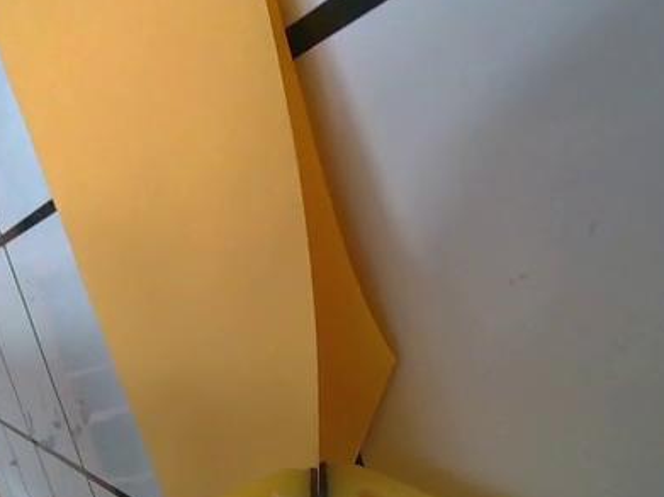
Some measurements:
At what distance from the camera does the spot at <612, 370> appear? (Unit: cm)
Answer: 6.5 centimetres.
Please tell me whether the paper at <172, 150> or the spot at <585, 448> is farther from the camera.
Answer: The paper at <172, 150>.
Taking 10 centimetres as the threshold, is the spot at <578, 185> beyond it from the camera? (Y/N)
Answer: N.
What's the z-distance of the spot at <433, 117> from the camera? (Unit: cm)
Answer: 7.2 centimetres.
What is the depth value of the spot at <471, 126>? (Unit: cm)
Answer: 6.9 centimetres.
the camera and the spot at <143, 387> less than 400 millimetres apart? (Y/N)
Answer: Y.
